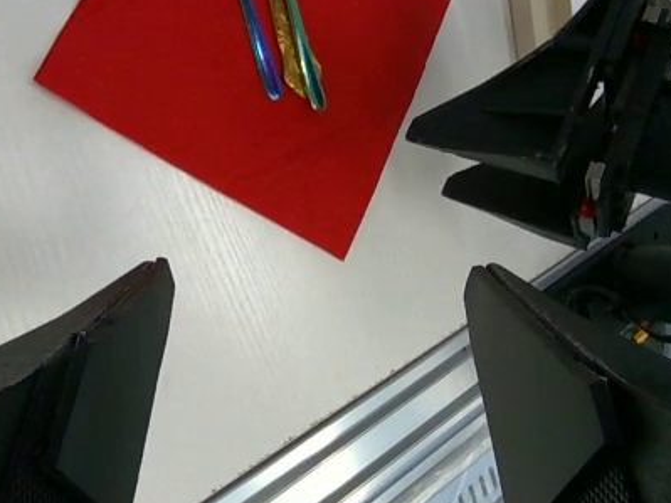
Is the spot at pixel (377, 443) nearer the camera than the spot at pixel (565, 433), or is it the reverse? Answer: The spot at pixel (565, 433)
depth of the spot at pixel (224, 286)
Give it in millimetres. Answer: 365 millimetres
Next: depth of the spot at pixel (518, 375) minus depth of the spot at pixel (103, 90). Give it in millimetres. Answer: -204 millimetres
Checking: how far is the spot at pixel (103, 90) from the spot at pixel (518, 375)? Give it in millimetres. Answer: 271 millimetres
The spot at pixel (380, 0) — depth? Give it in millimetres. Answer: 412 millimetres
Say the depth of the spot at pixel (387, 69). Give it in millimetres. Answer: 418 millimetres
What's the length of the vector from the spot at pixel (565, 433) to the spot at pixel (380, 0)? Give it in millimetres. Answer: 368 millimetres
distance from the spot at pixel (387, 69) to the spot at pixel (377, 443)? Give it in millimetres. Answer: 238 millimetres
